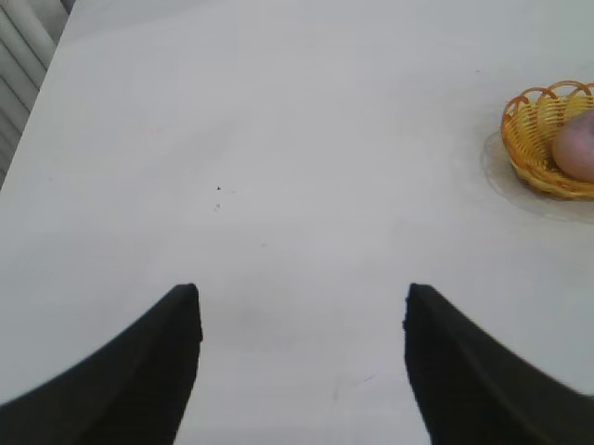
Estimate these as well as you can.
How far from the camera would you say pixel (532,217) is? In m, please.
Roughly 0.40 m
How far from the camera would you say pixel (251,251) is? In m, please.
Roughly 0.39 m
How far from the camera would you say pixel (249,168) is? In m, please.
Roughly 0.44 m
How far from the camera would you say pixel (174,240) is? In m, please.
Roughly 0.40 m
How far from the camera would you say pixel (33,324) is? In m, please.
Roughly 0.36 m
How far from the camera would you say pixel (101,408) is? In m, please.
Roughly 0.07 m
